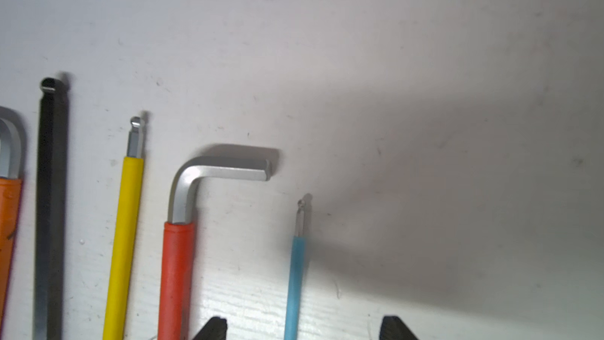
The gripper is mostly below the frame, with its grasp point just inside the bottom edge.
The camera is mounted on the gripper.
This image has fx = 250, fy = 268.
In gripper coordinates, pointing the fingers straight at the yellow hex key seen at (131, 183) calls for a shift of 9.2 cm left and 2.8 cm up.
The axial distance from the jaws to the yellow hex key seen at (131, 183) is 5.7 cm.
